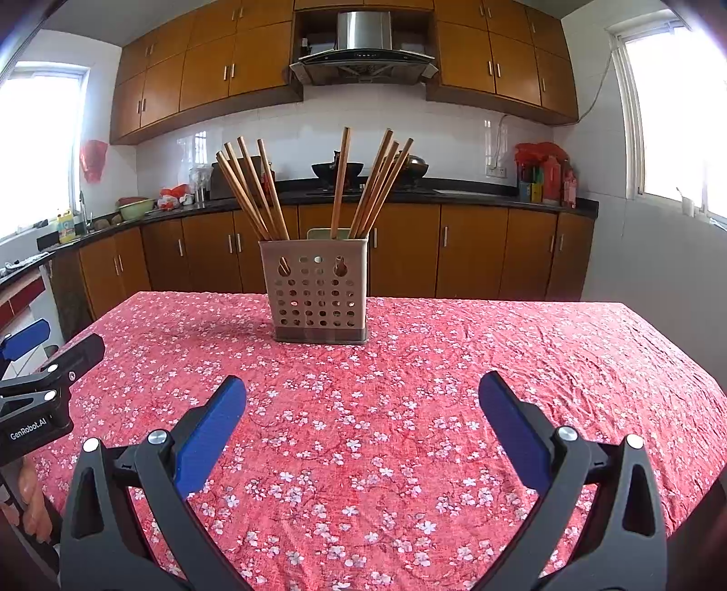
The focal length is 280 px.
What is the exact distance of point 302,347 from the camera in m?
0.362

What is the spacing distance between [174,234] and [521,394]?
1825 millimetres

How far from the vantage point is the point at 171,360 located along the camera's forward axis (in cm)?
31.3

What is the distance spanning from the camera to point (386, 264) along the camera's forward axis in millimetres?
1504

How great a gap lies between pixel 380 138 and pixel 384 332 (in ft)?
5.765

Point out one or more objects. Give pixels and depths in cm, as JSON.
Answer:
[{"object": "red floral cloth", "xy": [409, 409], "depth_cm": 25.8}, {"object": "beige perforated utensil holder", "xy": [319, 291], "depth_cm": 34.4}]

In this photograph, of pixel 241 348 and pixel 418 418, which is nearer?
pixel 418 418

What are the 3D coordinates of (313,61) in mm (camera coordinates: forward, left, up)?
(1162, 279, 1330)

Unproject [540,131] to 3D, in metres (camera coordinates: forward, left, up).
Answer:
(1.641, -1.430, 1.322)

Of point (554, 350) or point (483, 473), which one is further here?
point (554, 350)

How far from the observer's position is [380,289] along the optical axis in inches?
61.55

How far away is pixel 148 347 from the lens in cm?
33.5

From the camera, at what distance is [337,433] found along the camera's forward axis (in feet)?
0.757

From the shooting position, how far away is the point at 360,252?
1.039 feet

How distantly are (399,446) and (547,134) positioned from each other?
2.517 m

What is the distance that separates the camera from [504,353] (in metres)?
0.342

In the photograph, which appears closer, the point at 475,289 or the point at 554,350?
the point at 554,350

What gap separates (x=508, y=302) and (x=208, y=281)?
161.3 centimetres
